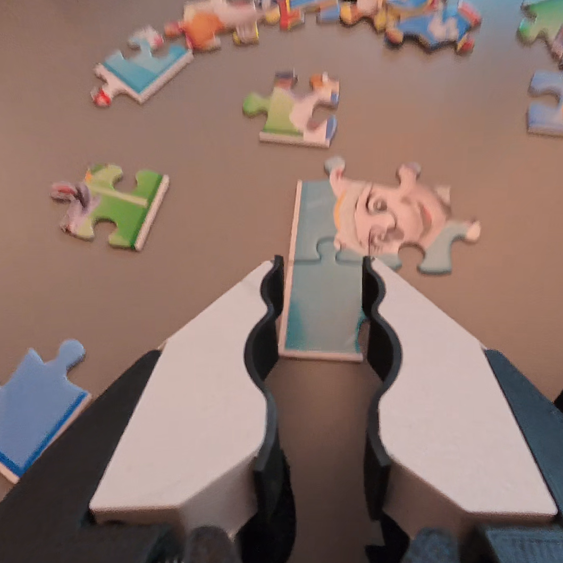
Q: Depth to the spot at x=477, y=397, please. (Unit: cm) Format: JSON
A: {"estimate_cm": 7.7}
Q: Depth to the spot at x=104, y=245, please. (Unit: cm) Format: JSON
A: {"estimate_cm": 19.4}
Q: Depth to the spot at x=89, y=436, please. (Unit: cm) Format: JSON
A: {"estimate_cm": 7.6}
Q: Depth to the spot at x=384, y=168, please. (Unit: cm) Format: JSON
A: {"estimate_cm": 18.9}
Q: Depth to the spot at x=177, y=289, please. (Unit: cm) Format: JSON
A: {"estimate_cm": 18.1}
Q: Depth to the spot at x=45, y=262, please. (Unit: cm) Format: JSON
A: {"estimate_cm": 19.4}
